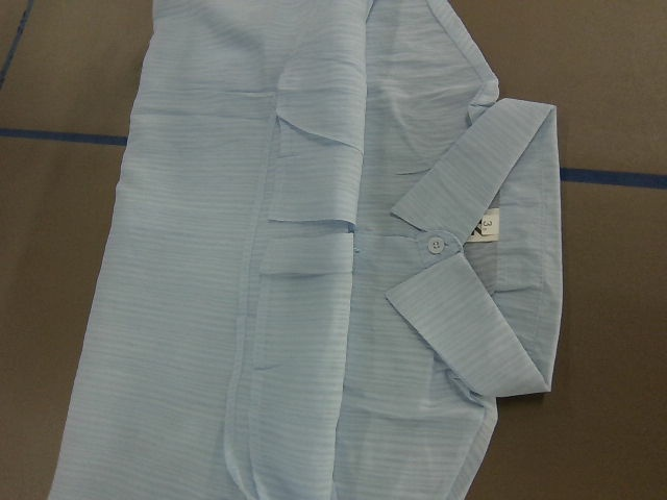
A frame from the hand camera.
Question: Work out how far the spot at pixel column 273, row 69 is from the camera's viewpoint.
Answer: The spot at pixel column 273, row 69 sits about 45 centimeters away.

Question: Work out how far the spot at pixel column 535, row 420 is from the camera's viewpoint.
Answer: The spot at pixel column 535, row 420 sits about 31 centimeters away.

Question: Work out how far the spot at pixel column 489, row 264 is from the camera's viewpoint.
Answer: The spot at pixel column 489, row 264 sits about 34 centimeters away.

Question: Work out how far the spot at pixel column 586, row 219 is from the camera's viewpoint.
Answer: The spot at pixel column 586, row 219 sits about 33 centimeters away.

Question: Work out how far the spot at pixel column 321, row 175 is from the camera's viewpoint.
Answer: The spot at pixel column 321, row 175 sits about 39 centimeters away.

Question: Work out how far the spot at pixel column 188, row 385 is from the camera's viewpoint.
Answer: The spot at pixel column 188, row 385 sits about 39 centimeters away.

